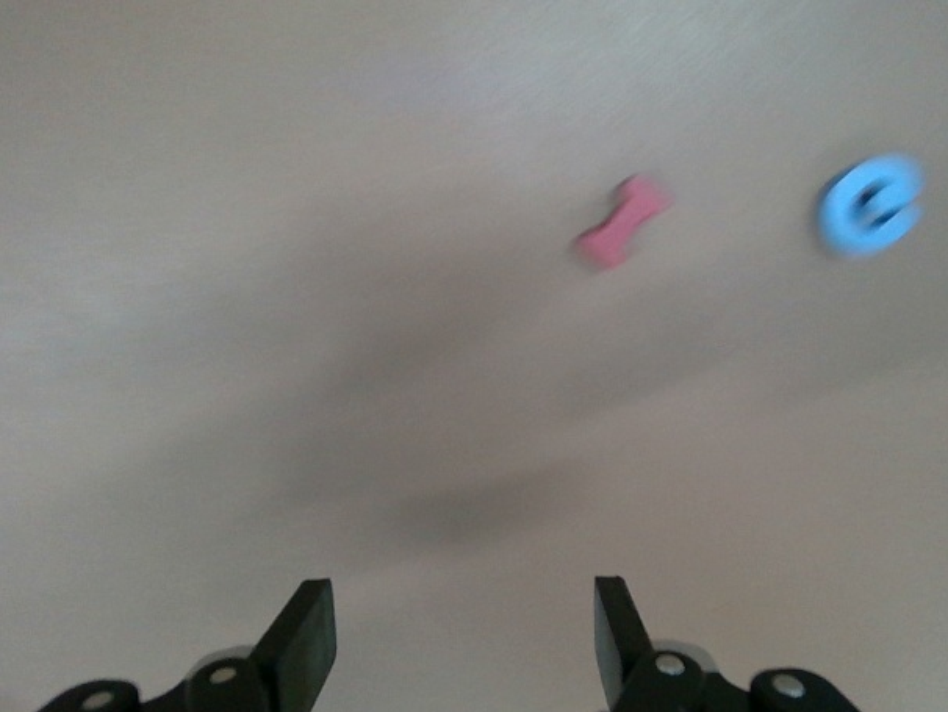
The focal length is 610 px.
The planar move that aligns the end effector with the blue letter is 0.15 m to the right and 0.12 m up.
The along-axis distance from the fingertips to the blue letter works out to 0.07 m.
